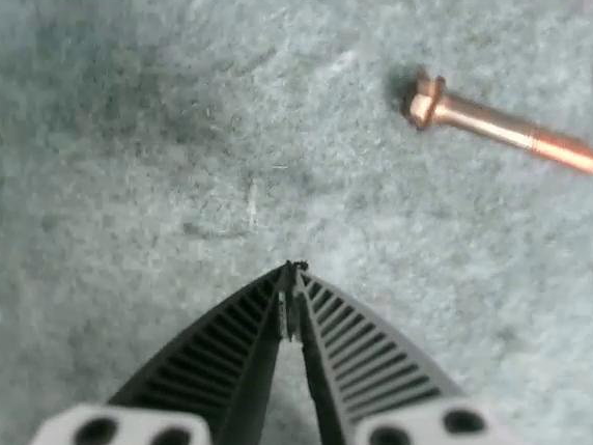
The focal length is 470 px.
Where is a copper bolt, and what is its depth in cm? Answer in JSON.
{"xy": [430, 106], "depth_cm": 16.9}
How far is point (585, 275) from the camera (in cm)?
18.2
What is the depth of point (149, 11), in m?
0.18
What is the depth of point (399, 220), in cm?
18.2
